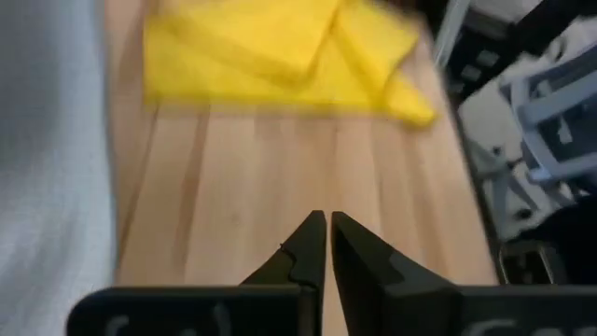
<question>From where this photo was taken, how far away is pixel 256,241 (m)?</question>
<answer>The depth of pixel 256,241 is 0.254 m.</answer>
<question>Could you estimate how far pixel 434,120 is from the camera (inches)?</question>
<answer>In camera coordinates, pixel 434,120 has a depth of 15.9 in.</answer>
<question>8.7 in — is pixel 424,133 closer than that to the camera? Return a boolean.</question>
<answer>False</answer>
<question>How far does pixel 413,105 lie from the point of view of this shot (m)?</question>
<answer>Pixel 413,105 has a depth from the camera of 0.387 m.</answer>
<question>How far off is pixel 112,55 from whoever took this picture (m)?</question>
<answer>Seen from the camera, pixel 112,55 lies at a depth of 0.281 m.</answer>
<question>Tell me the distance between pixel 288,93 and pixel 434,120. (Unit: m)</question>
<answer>A string stretched from pixel 288,93 to pixel 434,120 would measure 0.205 m.</answer>
